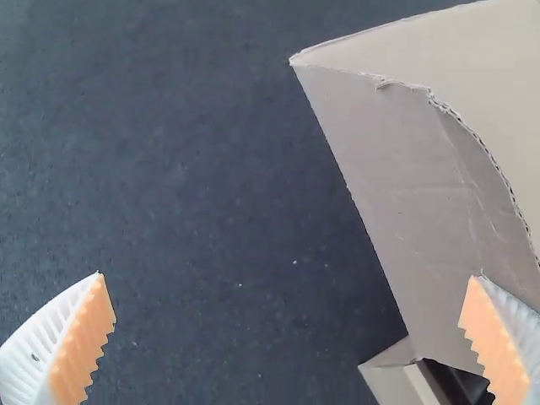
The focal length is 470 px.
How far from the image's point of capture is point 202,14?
1.089 feet

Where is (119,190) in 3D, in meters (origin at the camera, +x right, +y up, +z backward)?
(-0.109, 0.013, -0.279)

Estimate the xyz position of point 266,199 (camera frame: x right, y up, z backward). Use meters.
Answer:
(-0.015, 0.007, -0.286)

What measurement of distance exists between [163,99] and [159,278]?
123 millimetres

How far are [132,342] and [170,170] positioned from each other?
0.362 feet

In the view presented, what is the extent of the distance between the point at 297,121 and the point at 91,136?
0.14m

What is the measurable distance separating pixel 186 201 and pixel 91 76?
5.10 inches

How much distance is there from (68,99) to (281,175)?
16.8 cm

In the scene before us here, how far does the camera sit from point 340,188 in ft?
0.96

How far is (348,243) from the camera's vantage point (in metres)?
0.28

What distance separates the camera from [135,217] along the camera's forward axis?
27.4cm

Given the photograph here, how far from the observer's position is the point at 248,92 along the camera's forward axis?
0.31m

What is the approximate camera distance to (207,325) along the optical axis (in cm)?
25.7

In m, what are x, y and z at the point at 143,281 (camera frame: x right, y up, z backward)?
(-0.088, -0.042, -0.261)

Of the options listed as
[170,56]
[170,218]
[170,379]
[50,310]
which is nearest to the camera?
[50,310]

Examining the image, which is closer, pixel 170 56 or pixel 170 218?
pixel 170 218

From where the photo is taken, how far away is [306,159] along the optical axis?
298 mm

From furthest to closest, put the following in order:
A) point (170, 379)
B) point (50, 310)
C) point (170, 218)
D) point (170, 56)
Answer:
point (170, 56) > point (170, 218) > point (170, 379) > point (50, 310)

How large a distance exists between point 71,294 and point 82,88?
0.795 feet

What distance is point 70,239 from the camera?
10.42 inches

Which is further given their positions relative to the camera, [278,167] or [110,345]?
[278,167]

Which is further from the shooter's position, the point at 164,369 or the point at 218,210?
the point at 218,210

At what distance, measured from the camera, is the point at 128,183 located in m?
0.28
